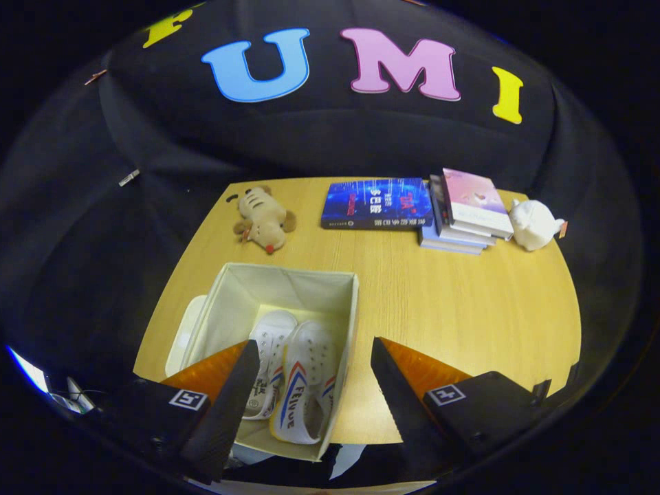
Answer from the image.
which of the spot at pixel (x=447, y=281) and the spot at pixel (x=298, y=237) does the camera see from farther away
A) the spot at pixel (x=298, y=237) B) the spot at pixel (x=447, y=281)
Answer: A) the spot at pixel (x=298, y=237)
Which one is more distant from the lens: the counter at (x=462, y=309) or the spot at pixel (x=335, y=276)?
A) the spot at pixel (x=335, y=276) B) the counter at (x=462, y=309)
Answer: B) the counter at (x=462, y=309)
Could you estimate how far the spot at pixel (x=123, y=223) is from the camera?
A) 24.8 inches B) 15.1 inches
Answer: A) 24.8 inches
